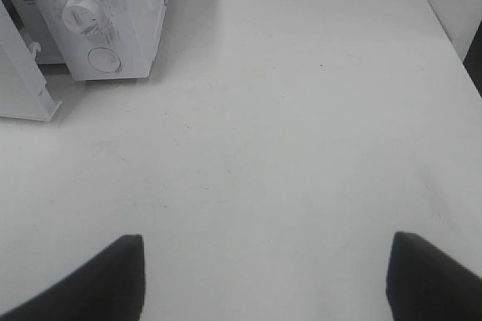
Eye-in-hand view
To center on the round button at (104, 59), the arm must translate left.
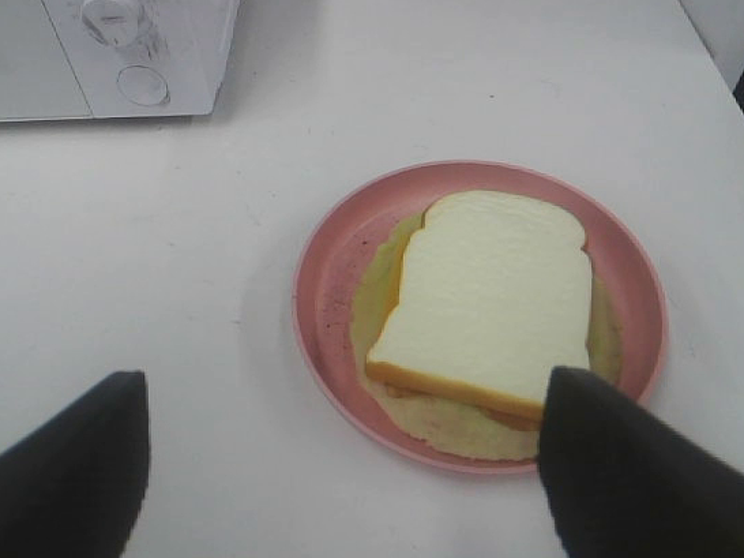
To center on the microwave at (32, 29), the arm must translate left.
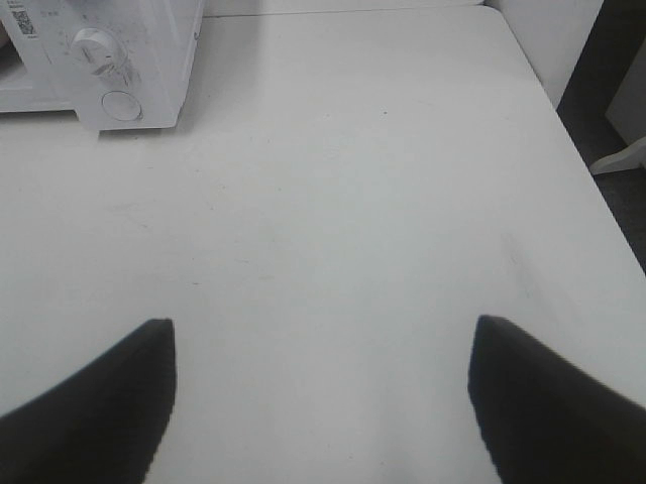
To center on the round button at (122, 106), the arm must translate left.
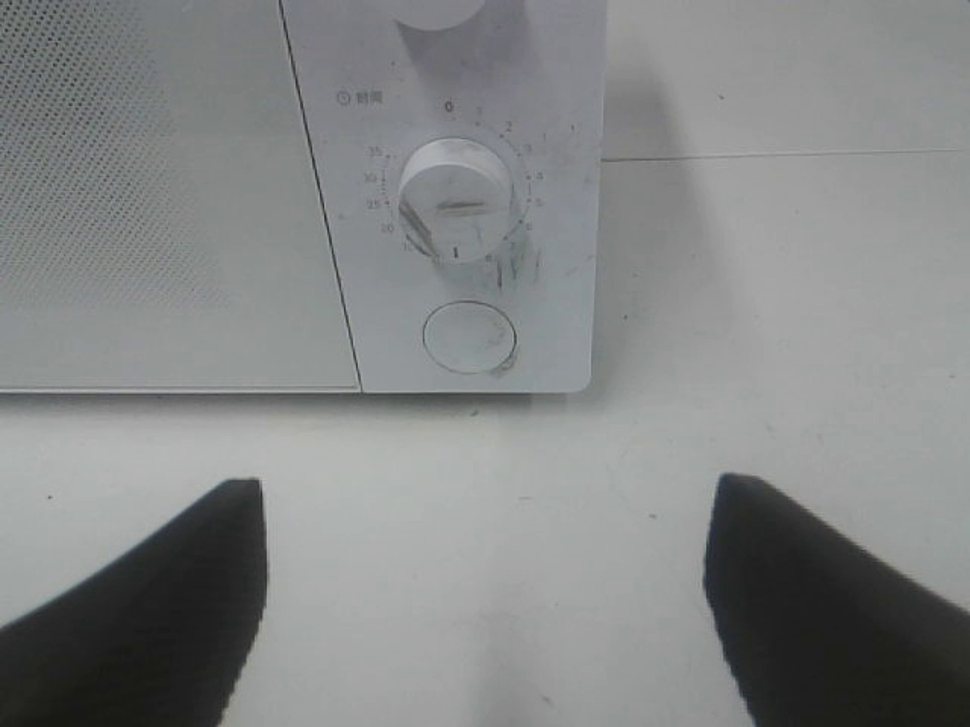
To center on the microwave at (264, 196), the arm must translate left.
